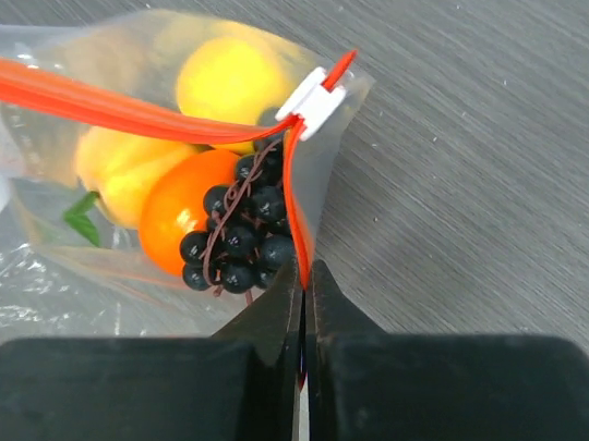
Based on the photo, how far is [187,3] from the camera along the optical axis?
0.363 metres

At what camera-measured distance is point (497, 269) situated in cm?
27.5

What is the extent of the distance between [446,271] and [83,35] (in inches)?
14.25

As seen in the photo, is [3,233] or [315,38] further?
[3,233]

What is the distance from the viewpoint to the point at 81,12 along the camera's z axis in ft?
1.269

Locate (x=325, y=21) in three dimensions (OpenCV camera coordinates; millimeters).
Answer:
(24, -156, 332)

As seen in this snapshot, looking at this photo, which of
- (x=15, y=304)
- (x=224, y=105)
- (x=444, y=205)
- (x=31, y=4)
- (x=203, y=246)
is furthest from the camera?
(x=31, y=4)

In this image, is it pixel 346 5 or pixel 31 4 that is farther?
pixel 31 4

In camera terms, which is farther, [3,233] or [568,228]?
[3,233]

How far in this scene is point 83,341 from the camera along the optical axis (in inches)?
1.41

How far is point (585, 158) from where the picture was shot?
0.896ft

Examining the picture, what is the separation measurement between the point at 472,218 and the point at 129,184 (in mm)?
222

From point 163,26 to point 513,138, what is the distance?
29.3 cm

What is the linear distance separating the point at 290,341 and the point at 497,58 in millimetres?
294

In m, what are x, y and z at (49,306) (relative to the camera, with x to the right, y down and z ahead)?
(-0.195, 0.069, 0.347)

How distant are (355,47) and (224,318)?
0.225m

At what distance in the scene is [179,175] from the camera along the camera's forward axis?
9.60 inches

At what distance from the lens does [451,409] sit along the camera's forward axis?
0.101 feet

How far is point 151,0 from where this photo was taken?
372mm

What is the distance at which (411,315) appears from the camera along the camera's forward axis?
28.2 centimetres

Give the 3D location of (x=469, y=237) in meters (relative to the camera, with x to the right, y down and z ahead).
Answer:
(0.117, 0.012, 0.282)

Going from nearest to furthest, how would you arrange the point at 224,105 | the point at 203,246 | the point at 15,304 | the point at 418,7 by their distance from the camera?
the point at 203,246 < the point at 224,105 < the point at 418,7 < the point at 15,304

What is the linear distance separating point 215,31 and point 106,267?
20.9 centimetres
